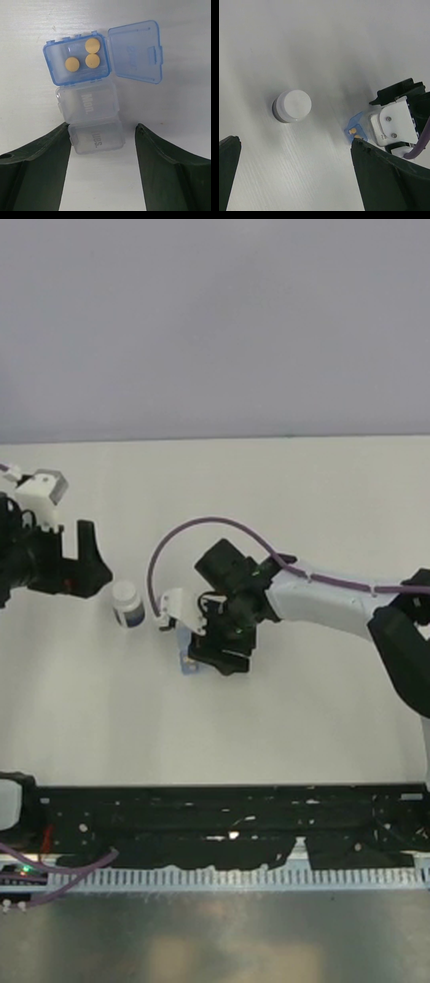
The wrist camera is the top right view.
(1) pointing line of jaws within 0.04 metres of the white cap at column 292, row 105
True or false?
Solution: False
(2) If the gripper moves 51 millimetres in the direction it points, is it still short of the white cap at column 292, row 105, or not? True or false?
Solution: True
